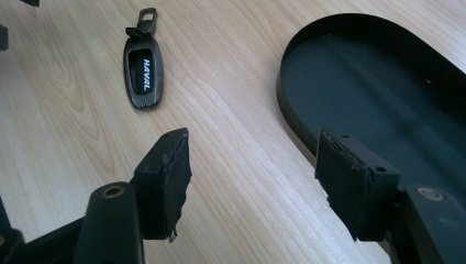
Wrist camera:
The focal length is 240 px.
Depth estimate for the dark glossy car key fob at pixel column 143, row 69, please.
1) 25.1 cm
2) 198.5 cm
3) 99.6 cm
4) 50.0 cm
1
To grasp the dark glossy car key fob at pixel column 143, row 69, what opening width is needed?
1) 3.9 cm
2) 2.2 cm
1
